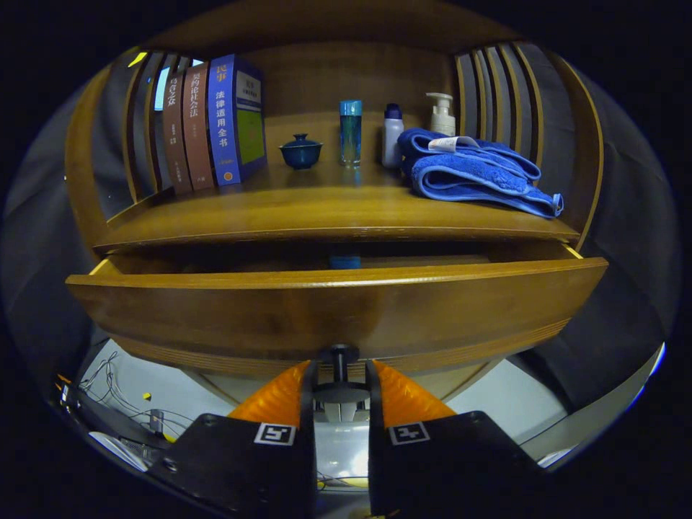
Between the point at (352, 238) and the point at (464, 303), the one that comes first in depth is the point at (464, 303).
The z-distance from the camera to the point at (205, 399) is 653 millimeters.
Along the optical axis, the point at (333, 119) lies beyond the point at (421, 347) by 247 millimeters.
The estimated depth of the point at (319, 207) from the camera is 186 millimeters.
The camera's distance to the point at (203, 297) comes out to 105 millimeters.
